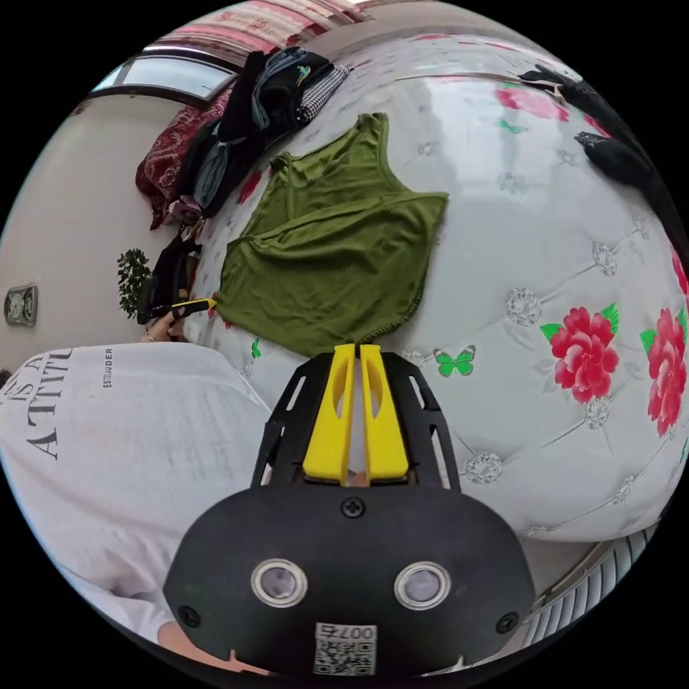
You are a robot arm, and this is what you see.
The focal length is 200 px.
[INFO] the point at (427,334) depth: 20.2cm
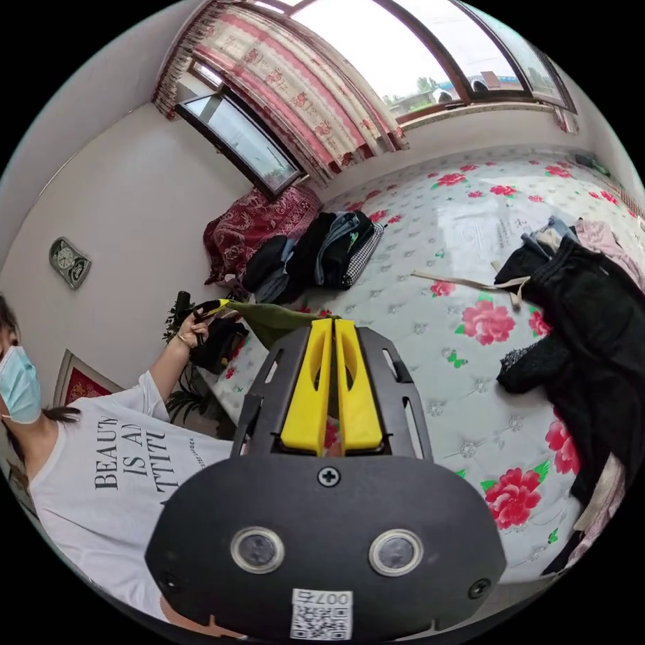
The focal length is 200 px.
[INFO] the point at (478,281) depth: 53.8cm
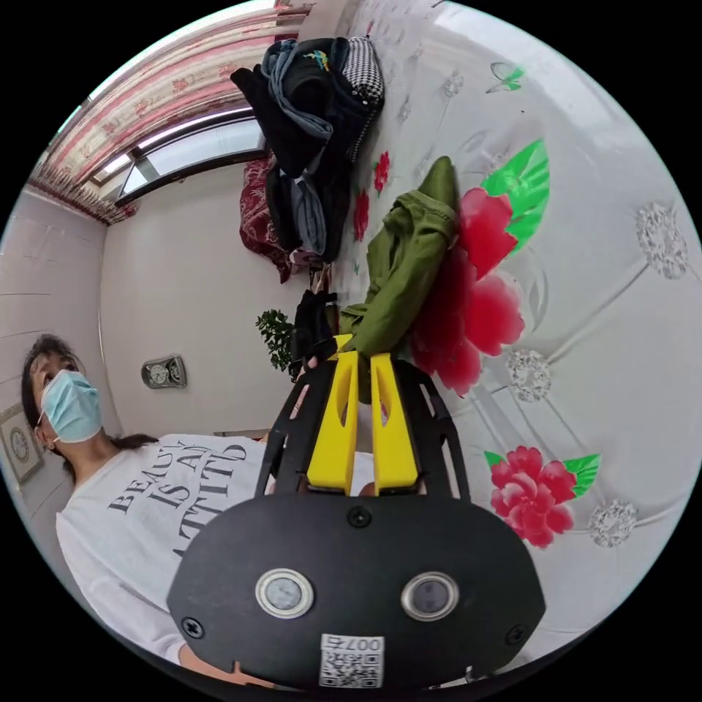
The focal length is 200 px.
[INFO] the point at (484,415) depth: 16.0cm
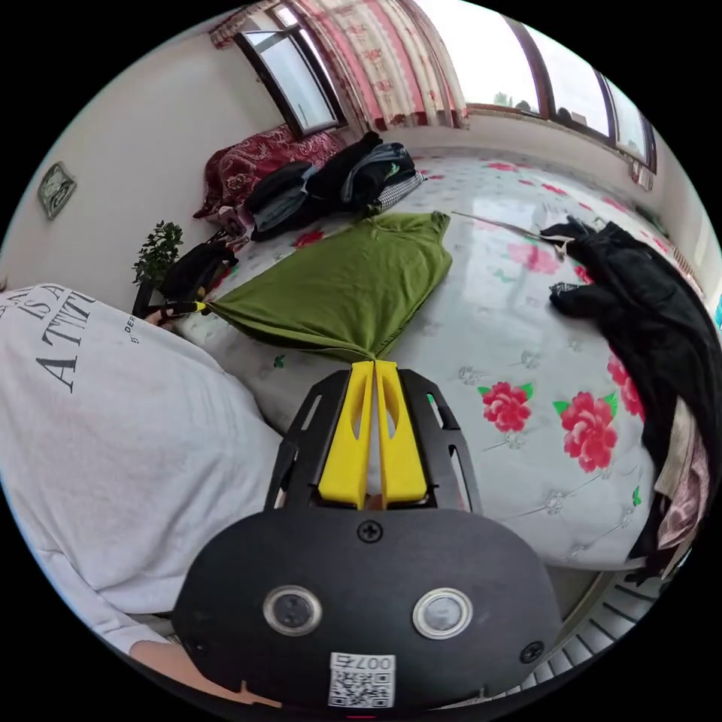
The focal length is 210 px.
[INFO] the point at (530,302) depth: 37.9cm
